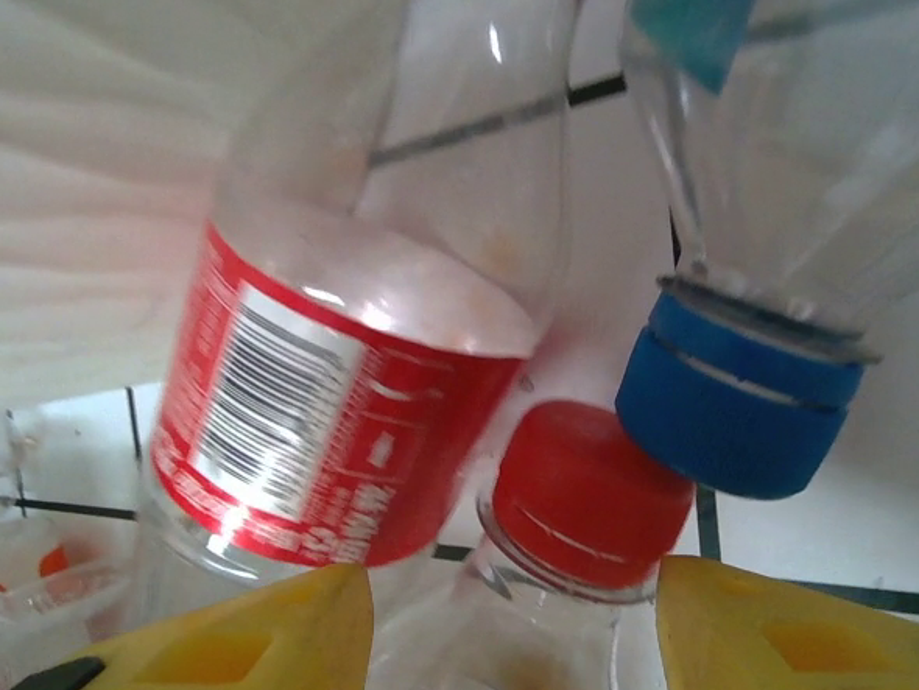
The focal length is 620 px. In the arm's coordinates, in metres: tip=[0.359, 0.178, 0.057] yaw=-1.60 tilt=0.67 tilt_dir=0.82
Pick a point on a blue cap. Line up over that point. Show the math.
Blue cap: pixel (740, 407)
Spot straight below the gripper: (615, 517)
Offset right in the image ≈ 0.032 m
Offset up in the image ≈ 0.029 m
Image right, in the arm's axes = (cos(yaw), sin(yaw)) = (cos(-1.60), sin(-1.60)) = (-0.029, -1.000)
Image up, in the arm's axes = (-sin(yaw), cos(yaw)) = (1.000, -0.029)
Move = offset right × image right + offset up × image up = 0.032 × (-0.029, -1.000) + 0.029 × (1.000, -0.029) = (0.028, -0.033) m
Target = tip + move = (0.359, 0.178) + (0.028, -0.033) = (0.387, 0.145) m
Distance to move = √(0.028² + (-0.033)²) = 0.043 m
Lined up already (within 0.02 m)? 0.043 ≥ 0.02, so no
